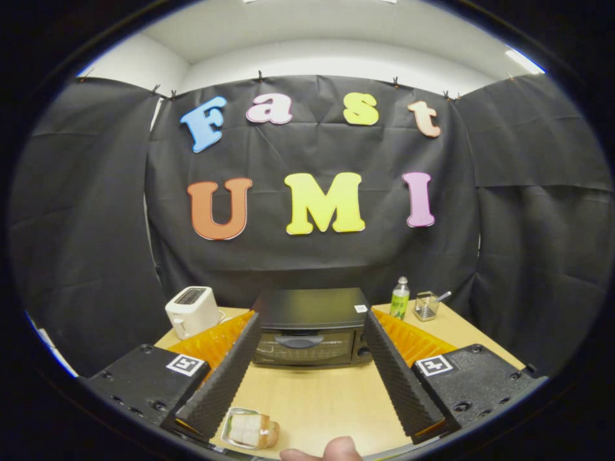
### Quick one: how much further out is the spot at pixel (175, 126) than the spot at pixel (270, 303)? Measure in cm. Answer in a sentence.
It's 26.7 centimetres farther away.

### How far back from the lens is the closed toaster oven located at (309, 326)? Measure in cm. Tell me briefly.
About 42.0 centimetres.

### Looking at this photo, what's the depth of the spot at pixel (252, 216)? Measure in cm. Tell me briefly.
88.3 centimetres, roughly.

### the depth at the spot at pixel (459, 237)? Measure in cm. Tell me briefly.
Around 83.4 centimetres.

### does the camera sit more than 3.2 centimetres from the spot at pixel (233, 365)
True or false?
True.

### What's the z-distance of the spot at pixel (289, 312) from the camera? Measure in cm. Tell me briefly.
About 48.9 centimetres.

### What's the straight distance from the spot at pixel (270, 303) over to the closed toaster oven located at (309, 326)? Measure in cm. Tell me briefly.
Roughly 15.8 centimetres.

